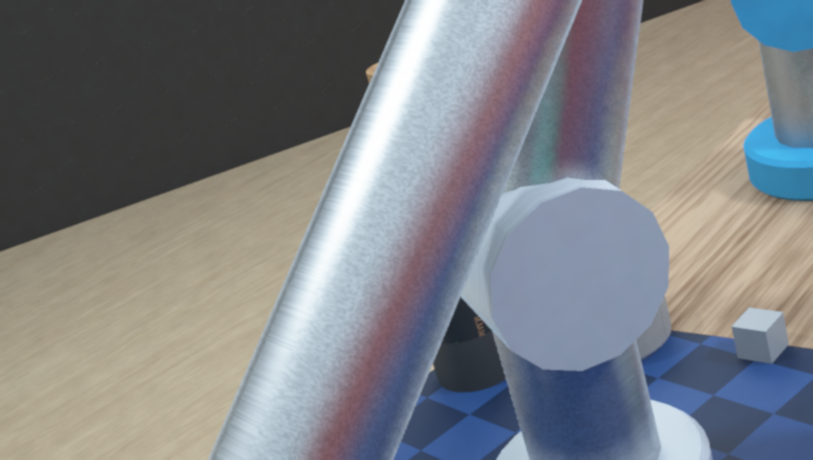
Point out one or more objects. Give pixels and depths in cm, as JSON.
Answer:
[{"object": "cube", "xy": [760, 334], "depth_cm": 81.5}]

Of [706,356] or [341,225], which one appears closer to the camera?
[341,225]

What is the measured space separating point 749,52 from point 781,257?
3.327 m

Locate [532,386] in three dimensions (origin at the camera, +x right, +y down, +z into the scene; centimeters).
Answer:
(6.6, 8.2, 67.2)

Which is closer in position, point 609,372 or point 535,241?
point 535,241

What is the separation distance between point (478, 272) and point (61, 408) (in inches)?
108.06

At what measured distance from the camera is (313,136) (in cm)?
452.2

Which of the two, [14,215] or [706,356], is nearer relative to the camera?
[706,356]

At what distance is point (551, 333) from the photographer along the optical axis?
629mm

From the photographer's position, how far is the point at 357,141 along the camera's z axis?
55.4 centimetres

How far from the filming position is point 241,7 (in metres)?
4.310

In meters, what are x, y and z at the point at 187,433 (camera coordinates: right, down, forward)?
(-0.492, 0.458, 2.904)

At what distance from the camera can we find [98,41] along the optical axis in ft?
13.878

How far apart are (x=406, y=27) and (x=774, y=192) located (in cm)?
54.6

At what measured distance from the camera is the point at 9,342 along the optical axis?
3654 millimetres

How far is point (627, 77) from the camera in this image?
0.625m

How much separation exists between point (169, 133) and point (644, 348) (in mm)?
3683

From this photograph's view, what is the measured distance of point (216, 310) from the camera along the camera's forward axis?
11.343ft
